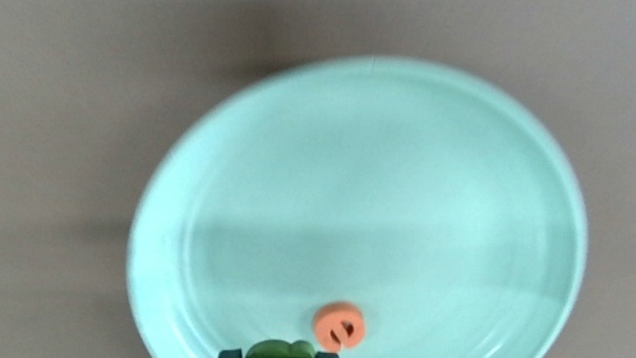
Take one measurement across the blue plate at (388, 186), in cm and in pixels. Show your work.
Real span ≈ 19.2 cm
Edges: (141, 200), (581, 276)
Span in pixels = √((581 − 141)² + (276 − 200)²) = 447 px
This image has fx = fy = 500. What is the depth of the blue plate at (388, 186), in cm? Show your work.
Depth = focal length × real span ÷ span in pixels = 500 × 19.2 ÷ 447 = 21.5 cm
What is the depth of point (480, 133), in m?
0.206
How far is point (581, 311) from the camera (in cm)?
25.8
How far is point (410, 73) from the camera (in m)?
0.186
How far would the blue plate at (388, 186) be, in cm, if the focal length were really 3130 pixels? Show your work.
Depth = focal length × real span ÷ span in pixels = 3130 × 19.2 ÷ 447 = 134.4 cm
